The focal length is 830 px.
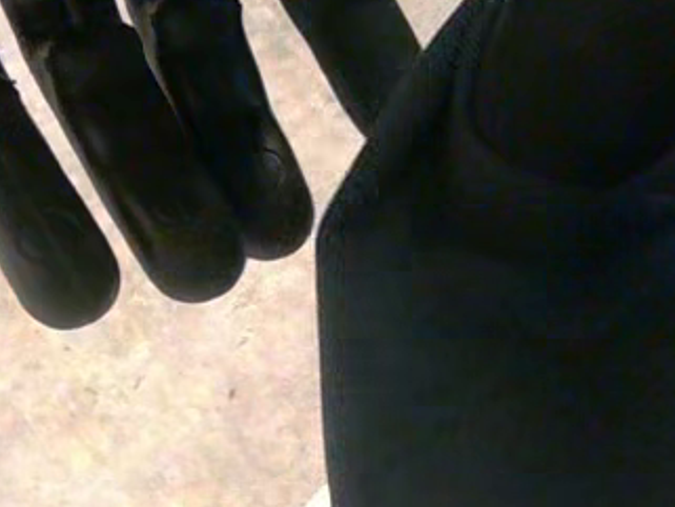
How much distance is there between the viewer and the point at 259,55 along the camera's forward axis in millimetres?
571

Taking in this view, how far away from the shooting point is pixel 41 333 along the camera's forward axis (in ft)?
1.771

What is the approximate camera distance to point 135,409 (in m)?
0.558

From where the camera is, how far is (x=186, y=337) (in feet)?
1.856

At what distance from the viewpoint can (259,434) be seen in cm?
58.2

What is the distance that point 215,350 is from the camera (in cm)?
57.1

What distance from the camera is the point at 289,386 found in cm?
58.6

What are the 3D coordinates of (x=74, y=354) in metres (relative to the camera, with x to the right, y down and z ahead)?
(-0.179, 0.069, 0.546)

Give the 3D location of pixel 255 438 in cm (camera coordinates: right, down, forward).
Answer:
(-5.9, 13.3, 58.1)

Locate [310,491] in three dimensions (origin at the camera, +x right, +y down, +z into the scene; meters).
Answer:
(-0.020, 0.174, 0.593)

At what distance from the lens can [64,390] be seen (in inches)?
21.47

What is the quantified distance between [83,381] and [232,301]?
11.6cm

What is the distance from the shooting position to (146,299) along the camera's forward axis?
1.829 feet

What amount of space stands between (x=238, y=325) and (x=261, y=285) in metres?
0.032
